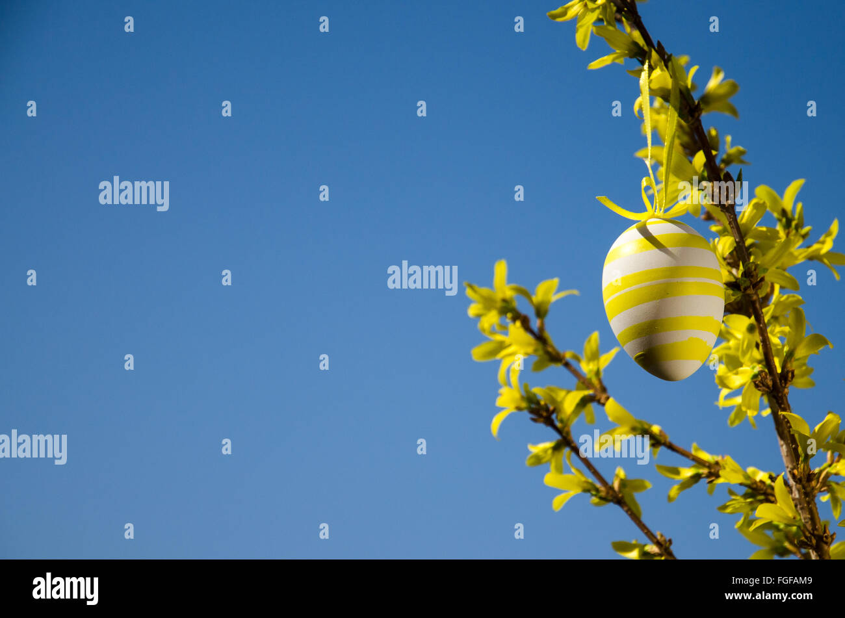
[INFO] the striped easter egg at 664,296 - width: 4.3 cm
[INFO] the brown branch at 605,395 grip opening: 0.4 cm
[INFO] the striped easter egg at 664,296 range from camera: 24.8 cm
